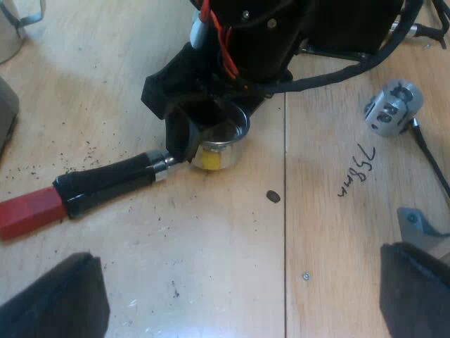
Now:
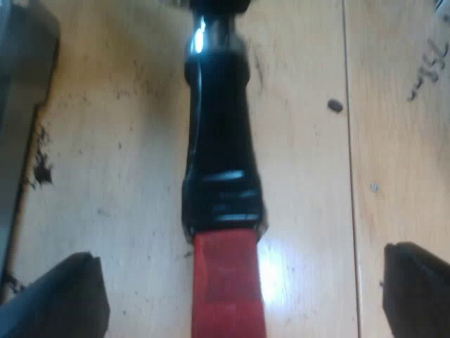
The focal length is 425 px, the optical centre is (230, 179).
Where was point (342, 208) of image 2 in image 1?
[275, 295]
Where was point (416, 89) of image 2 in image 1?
[346, 186]
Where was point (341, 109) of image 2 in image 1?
[278, 200]
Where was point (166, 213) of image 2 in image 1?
hidden
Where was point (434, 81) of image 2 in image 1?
[362, 180]
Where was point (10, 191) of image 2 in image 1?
out of view
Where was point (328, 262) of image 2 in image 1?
out of view
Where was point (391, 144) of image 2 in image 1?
[323, 235]
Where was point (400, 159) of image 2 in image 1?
[330, 250]
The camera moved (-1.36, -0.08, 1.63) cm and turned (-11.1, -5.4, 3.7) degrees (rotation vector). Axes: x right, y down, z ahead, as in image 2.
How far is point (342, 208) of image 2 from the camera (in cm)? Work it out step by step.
Same point in image 1: (275, 295)
Lens distortion: small
Corrected for the turn = (275, 295) rotated by (11.1, 5.4, -3.7) degrees = (319, 207)
Disparity in x = 319 - 342 = -23 px
Pixels from centre = 319 - 230 = 89 px
Depth = (focal length * move right - pixels from centre * move ahead) / disparity = (425 * (-1.36) - 89 * 1.63) / (-23) = (-578 - 145.07) / (-23) = -723.07 / (-23) = 31.4 cm
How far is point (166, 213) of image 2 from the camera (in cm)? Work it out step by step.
Same point in image 1: hidden, so can't triangulate
Depth by eye ~ 30.9 cm
